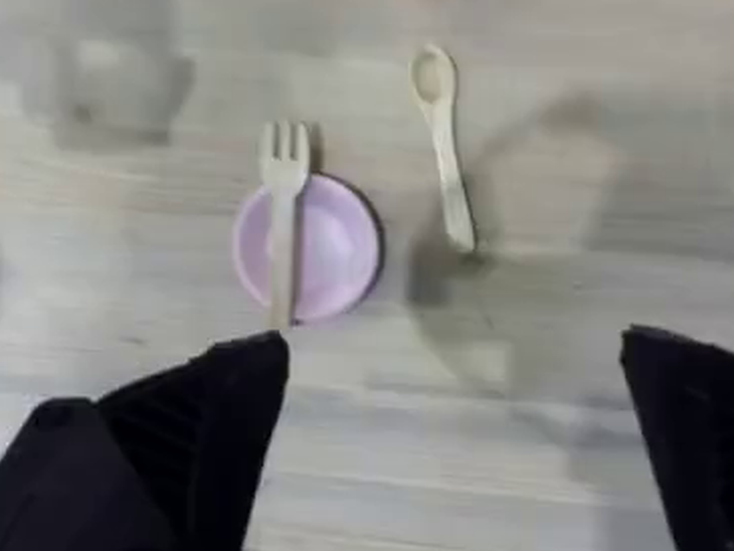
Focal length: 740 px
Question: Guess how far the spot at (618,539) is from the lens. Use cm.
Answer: 40.4 cm.

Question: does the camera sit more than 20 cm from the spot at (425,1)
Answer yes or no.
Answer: Yes.

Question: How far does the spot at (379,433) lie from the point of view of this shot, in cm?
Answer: 42.2 cm.

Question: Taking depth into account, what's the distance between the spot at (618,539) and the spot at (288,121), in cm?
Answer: 29.8 cm.

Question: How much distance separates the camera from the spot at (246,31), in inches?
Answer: 15.9 in.

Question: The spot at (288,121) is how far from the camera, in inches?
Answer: 15.9 in.

